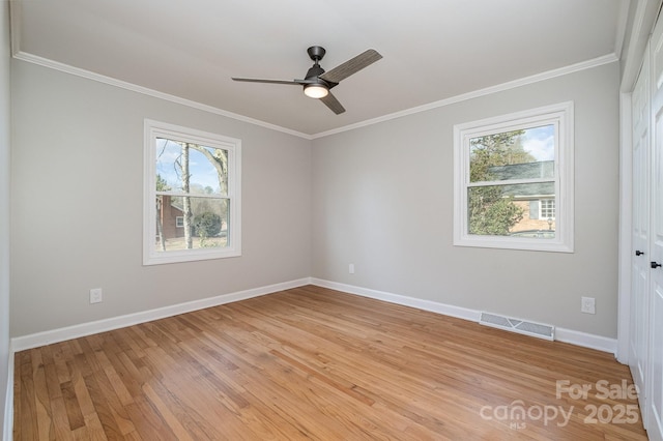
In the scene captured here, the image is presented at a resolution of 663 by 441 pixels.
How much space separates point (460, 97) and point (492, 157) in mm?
798

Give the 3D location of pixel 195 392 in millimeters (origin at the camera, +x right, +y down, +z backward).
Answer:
(-915, 1159, -1998)

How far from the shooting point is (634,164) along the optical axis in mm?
2146

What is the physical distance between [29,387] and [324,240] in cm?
361

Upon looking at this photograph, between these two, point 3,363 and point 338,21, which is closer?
point 3,363

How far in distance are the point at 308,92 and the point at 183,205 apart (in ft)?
7.41

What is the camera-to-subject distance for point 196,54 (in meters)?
2.61

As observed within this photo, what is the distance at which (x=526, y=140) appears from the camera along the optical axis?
3.11 metres

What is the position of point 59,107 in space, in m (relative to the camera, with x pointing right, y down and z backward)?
(-2.56, -1.07, -2.80)

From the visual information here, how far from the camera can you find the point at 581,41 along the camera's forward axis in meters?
2.38

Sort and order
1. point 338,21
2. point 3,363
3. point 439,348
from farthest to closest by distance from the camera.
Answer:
point 439,348
point 338,21
point 3,363

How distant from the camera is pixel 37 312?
2.68 m

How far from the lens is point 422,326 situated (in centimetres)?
319

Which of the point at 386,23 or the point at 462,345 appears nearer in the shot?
the point at 386,23

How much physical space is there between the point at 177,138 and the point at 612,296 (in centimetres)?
475

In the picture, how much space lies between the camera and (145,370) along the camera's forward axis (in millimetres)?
2273

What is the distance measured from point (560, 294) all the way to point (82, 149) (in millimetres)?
4850

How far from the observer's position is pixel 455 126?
3520mm

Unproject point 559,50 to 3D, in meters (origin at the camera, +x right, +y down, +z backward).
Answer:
(1.93, -1.44, -2.51)

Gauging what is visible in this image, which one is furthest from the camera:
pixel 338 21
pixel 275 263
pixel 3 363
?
pixel 275 263

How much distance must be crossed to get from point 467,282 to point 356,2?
2.96 m

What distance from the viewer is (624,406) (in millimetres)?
1845

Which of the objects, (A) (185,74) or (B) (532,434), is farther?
(A) (185,74)
